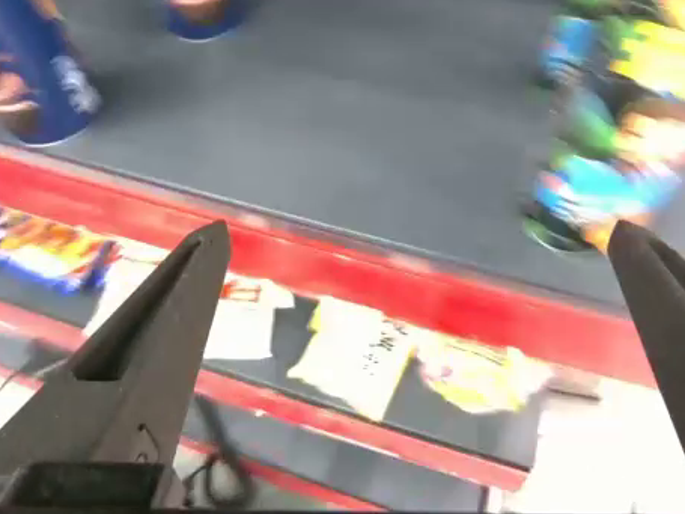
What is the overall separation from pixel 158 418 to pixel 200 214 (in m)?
0.226

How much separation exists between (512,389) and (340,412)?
222 millimetres

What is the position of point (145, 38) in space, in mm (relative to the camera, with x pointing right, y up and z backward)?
(-158, 176, -407)

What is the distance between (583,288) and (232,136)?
238 mm

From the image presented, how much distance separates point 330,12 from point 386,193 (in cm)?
21.4

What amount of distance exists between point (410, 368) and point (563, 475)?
0.604m

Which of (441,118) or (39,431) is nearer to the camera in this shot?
(39,431)

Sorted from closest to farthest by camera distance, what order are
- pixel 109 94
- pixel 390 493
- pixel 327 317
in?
pixel 109 94, pixel 327 317, pixel 390 493

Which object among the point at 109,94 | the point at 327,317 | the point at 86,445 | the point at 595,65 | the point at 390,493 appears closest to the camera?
the point at 86,445

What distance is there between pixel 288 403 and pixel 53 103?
1.557 ft

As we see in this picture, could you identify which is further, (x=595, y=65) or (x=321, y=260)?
(x=321, y=260)

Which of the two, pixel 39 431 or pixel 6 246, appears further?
pixel 6 246

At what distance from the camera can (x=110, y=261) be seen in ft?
2.544

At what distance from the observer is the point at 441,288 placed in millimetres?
273

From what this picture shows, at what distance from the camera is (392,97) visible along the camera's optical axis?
0.354m

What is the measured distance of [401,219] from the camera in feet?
0.946

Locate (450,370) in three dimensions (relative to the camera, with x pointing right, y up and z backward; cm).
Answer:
(13.2, -13.7, -59.3)

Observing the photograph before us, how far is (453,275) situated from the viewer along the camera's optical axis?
0.885ft

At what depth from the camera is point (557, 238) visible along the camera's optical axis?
263 mm

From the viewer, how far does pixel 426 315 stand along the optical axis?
287 mm

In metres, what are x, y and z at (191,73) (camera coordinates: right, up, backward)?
(-0.112, 0.138, -0.378)

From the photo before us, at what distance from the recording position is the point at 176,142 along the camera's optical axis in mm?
333

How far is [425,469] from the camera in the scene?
97.0cm
